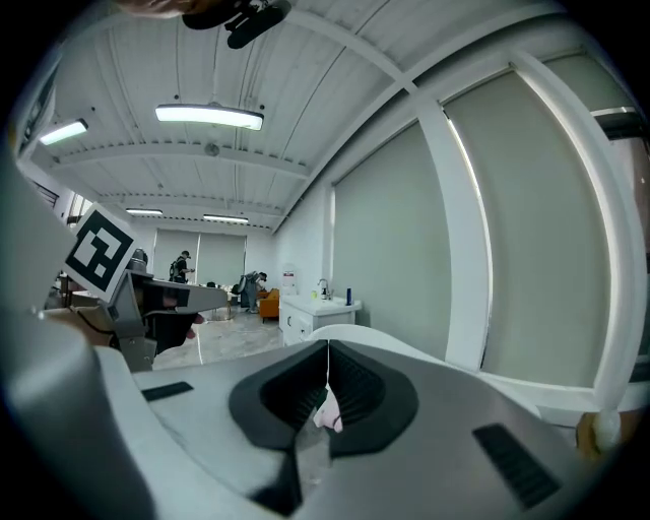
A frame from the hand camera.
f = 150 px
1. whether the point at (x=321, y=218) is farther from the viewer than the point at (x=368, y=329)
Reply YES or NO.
YES.
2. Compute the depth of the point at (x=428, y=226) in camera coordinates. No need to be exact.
About 1.0 m from the camera.
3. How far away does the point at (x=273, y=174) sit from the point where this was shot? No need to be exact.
The point at (x=273, y=174) sits about 2.5 m away.
